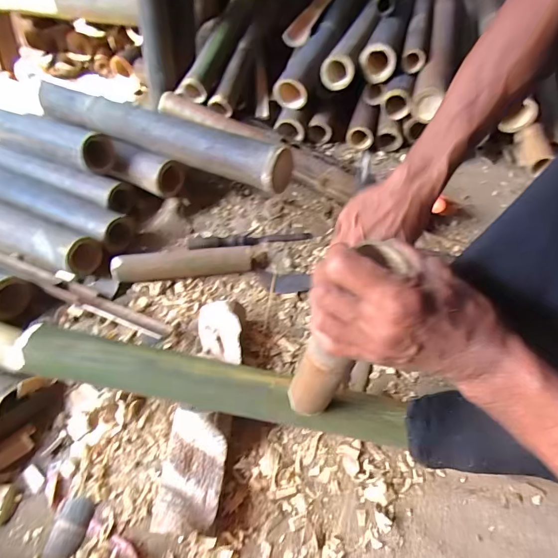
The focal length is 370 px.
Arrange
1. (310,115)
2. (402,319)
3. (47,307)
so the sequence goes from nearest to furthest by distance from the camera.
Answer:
(402,319) < (47,307) < (310,115)

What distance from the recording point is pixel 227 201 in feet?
2.547

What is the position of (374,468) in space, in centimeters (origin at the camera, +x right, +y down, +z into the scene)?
(12.2, 24.2, 47.4)

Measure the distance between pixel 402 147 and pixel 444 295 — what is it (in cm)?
72.0

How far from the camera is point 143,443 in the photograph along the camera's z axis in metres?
0.492

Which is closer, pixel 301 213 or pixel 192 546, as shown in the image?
pixel 192 546

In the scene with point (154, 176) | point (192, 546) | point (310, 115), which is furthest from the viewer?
point (310, 115)

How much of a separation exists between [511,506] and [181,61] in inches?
58.94

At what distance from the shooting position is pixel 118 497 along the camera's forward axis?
1.482 ft

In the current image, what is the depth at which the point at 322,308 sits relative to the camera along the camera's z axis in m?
0.276

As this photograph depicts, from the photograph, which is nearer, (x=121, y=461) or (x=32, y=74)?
(x=121, y=461)

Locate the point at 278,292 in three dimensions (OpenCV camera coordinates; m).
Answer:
(0.000, 0.023, 0.639)

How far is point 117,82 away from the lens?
1116mm

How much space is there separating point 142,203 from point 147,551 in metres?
0.581

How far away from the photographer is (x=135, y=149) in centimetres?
74.5

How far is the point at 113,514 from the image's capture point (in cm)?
44.1

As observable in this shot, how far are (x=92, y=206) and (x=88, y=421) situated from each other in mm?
396

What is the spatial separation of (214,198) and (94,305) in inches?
14.49

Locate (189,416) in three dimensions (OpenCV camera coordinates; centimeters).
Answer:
(-11.3, 17.5, 47.2)

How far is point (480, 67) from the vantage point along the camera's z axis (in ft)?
1.138

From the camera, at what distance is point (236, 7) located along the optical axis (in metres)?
0.974

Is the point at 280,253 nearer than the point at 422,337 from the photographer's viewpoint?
No

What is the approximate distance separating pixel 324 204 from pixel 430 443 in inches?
20.13
